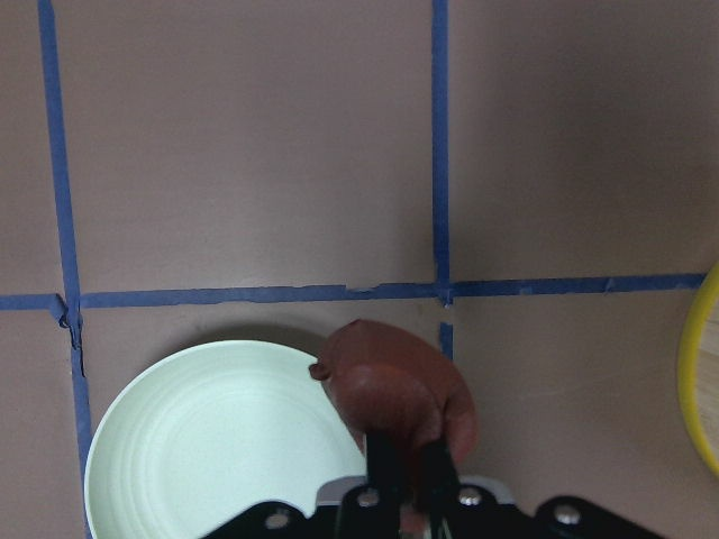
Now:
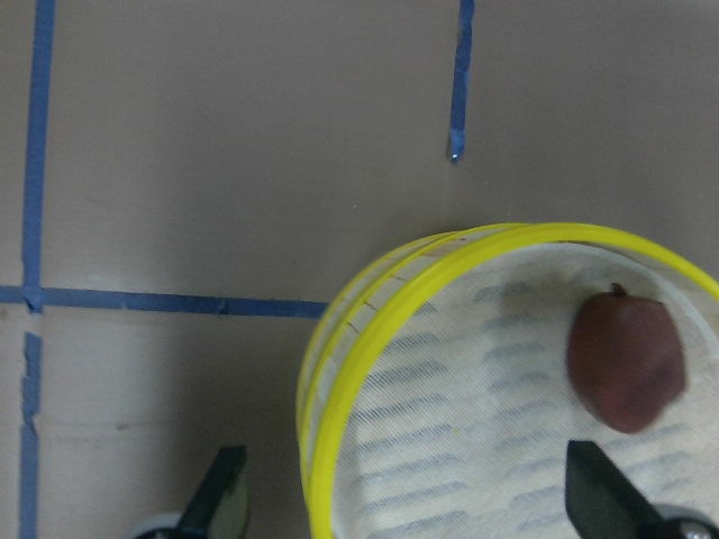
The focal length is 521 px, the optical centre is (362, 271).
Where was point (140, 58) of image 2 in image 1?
[523, 61]
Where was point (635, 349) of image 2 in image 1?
out of view
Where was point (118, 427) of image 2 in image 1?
[521, 399]
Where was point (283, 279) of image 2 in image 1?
[663, 254]
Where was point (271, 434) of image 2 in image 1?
[656, 398]
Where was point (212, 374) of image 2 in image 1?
[601, 347]
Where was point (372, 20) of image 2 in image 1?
out of view
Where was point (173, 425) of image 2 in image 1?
[568, 394]
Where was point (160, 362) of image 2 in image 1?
[554, 339]
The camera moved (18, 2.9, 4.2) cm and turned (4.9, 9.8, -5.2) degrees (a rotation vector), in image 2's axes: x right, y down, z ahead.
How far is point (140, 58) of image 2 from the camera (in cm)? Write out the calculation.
In image 1: (523, 61)
Lens distortion: small
With the camera's turn undone = (523, 61) rotated by (-4.9, -9.8, 5.2) degrees = (441, 129)
Disparity in x = 441 - 140 = 301 px
Pixels from centre = 441 - 362 = 79 px
Depth = (focal length * move right - pixels from centre * move ahead) / disparity = (521 * 18 - 79 * 4.2) / 301 = (9378 - 331.8) / 301 = 9046.2 / 301 = 30.1 cm
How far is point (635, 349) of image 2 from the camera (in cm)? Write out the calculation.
In image 1: out of view, so can't triangulate
Estimated depth ~ 22.7 cm
